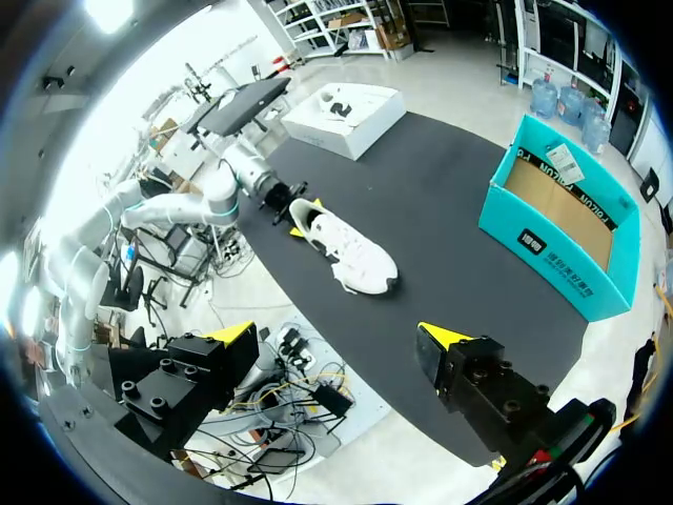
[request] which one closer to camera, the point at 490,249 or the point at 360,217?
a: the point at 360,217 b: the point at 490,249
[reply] b
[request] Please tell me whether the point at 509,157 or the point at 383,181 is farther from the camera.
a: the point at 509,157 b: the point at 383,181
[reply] b
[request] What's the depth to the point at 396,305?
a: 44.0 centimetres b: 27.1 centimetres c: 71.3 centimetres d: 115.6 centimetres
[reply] a
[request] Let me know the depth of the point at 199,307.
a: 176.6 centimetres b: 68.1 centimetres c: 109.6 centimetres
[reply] a
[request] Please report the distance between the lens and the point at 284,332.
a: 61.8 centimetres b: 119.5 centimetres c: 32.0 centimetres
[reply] b
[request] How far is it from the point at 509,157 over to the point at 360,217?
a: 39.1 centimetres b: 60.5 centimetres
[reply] a
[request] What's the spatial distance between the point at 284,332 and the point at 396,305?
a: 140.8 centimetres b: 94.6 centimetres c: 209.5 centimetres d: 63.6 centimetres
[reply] b
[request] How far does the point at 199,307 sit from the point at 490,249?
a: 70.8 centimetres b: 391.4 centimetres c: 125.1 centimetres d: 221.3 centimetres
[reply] d
